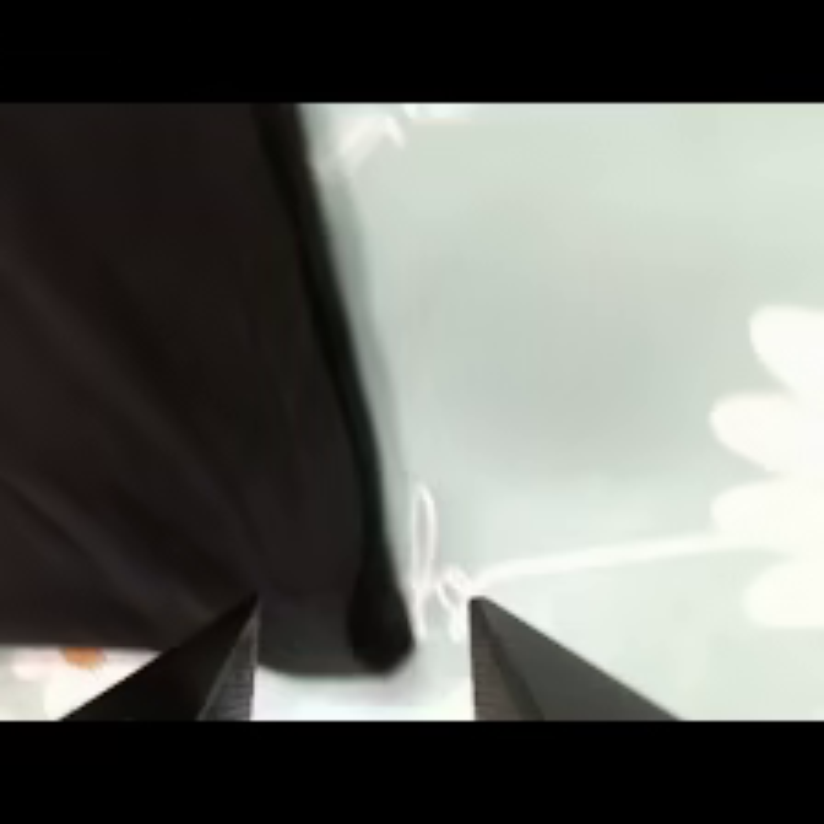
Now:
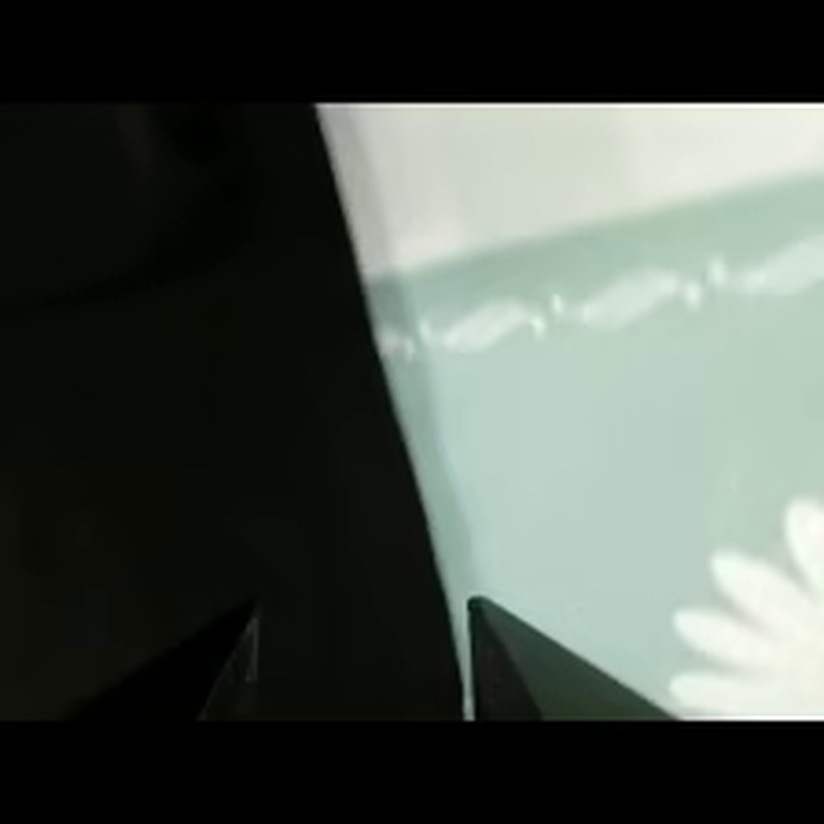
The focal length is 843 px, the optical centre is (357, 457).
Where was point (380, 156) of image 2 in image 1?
out of view
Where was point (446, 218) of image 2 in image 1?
out of view
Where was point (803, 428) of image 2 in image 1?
out of view
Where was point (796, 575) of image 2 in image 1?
out of view
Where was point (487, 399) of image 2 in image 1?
[485, 174]
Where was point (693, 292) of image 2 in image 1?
out of view
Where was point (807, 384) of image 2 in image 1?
out of view
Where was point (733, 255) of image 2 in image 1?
out of view
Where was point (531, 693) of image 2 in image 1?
on the gripper
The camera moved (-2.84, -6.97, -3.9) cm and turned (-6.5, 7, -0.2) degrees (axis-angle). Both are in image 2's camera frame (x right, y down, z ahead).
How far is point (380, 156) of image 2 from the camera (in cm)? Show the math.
Same point in image 1: out of view, so can't triangulate
Estimated depth ≈ 21.0 cm
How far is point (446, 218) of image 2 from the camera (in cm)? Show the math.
Same point in image 1: out of view, so can't triangulate
Estimated depth ≈ 21.0 cm
